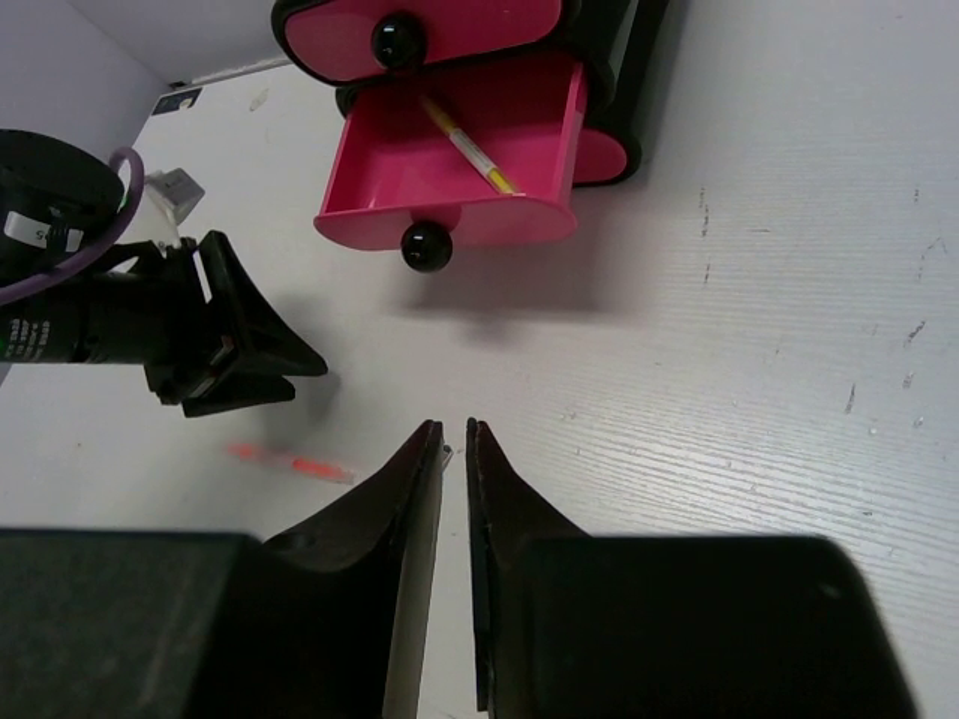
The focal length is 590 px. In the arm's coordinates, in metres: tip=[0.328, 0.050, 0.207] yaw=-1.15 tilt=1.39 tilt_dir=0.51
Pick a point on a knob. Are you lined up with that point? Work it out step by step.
Knob: at (427, 243)
Going straight down, the gripper lands at: (642, 556)
Gap right in the image ~ -0.080 m
Gap up in the image ~ 0.165 m
Image right, in the arm's axes = (cos(yaw), sin(yaw)) = (cos(-1.15), sin(-1.15)) = (0.408, -0.913)
Image up, in the arm's axes = (-sin(yaw), cos(yaw)) = (0.913, 0.408)
Move = gap right * image right + gap up * image up = -0.080 * (0.408, -0.913) + 0.165 * (0.913, 0.408) = (0.118, 0.140) m
New position = tip + move = (0.328, 0.050) + (0.118, 0.140) = (0.446, 0.190) m
Distance to move = sqrt(0.118**2 + 0.140**2) = 0.183 m
Lined up (within 0.02 m)? 0.183 >= 0.02, so no
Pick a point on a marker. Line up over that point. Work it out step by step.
Marker: at (477, 158)
Going straight down, the gripper lands at: (642, 556)
Gap right in the image ~ -0.053 m
Gap up in the image ~ 0.229 m
Image right, in the arm's axes = (cos(yaw), sin(yaw)) = (cos(-1.15), sin(-1.15)) = (0.408, -0.913)
Image up, in the arm's axes = (-sin(yaw), cos(yaw)) = (0.913, 0.408)
Move = gap right * image right + gap up * image up = -0.053 * (0.408, -0.913) + 0.229 * (0.913, 0.408) = (0.187, 0.142) m
New position = tip + move = (0.328, 0.050) + (0.187, 0.142) = (0.515, 0.192) m
Distance to move = sqrt(0.187**2 + 0.142**2) = 0.235 m
Lined up before moving (within 0.02 m)? 0.235 >= 0.02, so no
